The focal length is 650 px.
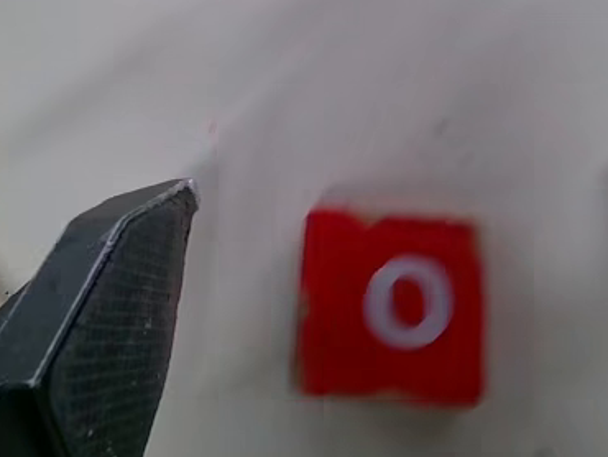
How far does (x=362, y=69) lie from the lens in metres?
0.122

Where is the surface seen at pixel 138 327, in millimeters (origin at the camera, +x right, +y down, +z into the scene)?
(-20, 12, 79)

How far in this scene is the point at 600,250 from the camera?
0.111m

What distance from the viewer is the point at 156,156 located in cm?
12.0

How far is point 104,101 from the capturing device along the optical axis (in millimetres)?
123

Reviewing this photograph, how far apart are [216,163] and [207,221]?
1.1cm

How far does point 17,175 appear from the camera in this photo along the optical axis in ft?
0.397

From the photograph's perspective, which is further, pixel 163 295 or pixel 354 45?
pixel 354 45

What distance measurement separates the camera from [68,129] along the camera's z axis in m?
0.122

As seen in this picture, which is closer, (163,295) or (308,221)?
(163,295)

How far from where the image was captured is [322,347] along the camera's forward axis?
4.23 inches

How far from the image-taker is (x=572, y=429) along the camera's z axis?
105mm

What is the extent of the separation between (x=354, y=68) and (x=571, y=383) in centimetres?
6.7

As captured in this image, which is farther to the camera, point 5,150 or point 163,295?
point 5,150

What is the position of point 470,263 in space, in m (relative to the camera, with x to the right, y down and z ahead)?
(0.028, 0.006, 0.111)

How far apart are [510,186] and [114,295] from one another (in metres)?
0.073

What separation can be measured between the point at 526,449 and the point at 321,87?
71 millimetres

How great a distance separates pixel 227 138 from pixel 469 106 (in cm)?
4.5

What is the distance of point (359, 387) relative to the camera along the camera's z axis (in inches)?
4.19

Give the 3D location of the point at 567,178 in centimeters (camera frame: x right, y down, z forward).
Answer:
(4.7, -0.9, 11.4)
